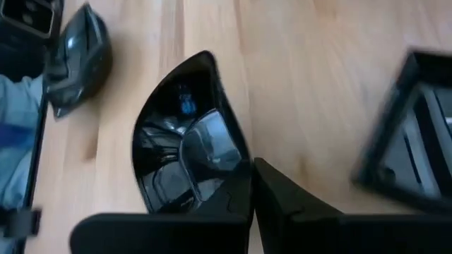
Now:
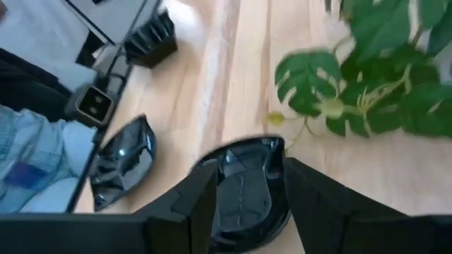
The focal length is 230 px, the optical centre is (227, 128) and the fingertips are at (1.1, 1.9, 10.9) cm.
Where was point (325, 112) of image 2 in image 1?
out of view
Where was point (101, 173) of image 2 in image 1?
[51, 80]
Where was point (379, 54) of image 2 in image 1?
out of view
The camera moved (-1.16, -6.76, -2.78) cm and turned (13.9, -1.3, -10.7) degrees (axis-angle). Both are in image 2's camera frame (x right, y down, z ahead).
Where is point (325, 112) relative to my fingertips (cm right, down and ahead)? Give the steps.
Match in image 1: out of view, so can't triangulate
Depth by eye ~ 16.0 cm
Right of the camera = (x - centre x) * depth / focal length = (325 - 227) * 16.0 / 230 = 6.8 cm
Down from the camera = (y - centre y) * depth / focal length = (112 - 128) * 16.0 / 230 = -1.1 cm
Offset = (right, down, depth) - fingertips = (6.8, -1.1, 16.0) - (1.1, 1.9, 10.9) = (5.7, -3.0, 5.1) cm
Between the fingers? no
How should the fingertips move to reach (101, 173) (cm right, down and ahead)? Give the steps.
Match in image 1: (51, 80)
Lens distortion: small
With the camera's turn undone = (51, 80) rotated by (-13.9, 1.3, 10.7) degrees = (71, 107)
Parallax in y = 107 - 173 = -66 px
Pixels from centre = 107 - 128 = -21 px
Depth = (focal length * move down - pixels from centre * move ahead) / parallax = (230 * (-6.76) - (-21) * (-2.78)) / (-66) = (-1554.8 - 58.38) / (-66) = -1613.18 / (-66) = 24.4 cm
Right of the camera = (x - centre x) * depth / focal length = (101 - 227) * 24.4 / 230 = -13.4 cm
Down from the camera = (y - centre y) * depth / focal length = (173 - 128) * 24.4 / 230 = 4.8 cm
Offset = (right, down, depth) - fingertips = (-13.4, 4.8, 24.4) - (1.1, 1.9, 10.9) = (-14.5, 2.9, 13.5) cm
Between the fingers? no
